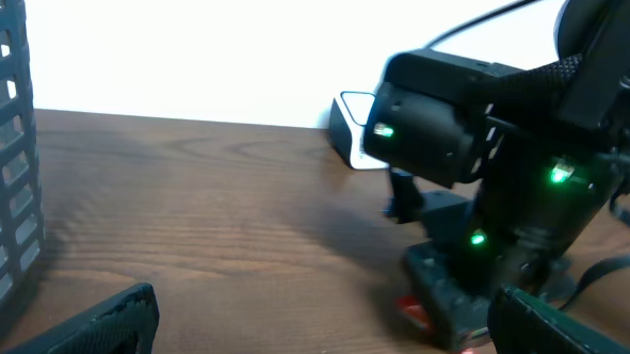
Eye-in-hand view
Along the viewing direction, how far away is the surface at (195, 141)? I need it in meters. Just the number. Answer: 0.528
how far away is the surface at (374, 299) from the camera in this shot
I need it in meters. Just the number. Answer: 0.323
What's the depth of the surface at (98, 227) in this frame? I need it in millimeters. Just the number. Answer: 340
